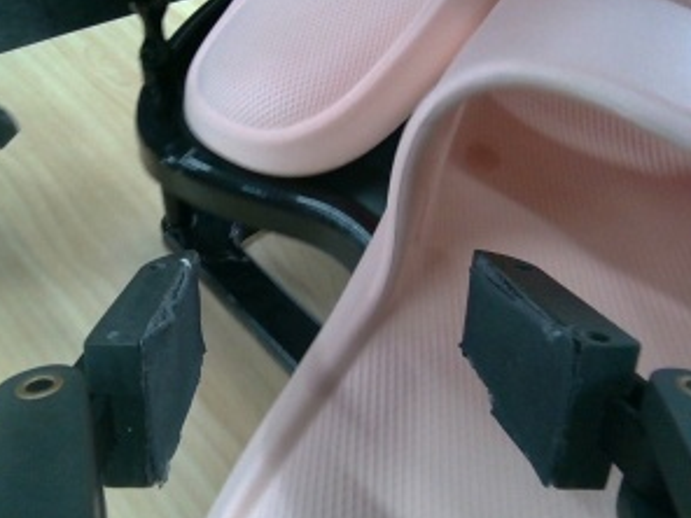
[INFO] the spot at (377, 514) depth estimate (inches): 5
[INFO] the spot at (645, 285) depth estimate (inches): 7
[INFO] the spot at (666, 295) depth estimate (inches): 7
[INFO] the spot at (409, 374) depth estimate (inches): 6
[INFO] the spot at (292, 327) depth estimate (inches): 11
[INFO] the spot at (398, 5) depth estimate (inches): 7
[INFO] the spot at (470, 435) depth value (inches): 5
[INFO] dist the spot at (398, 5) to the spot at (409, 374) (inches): 5
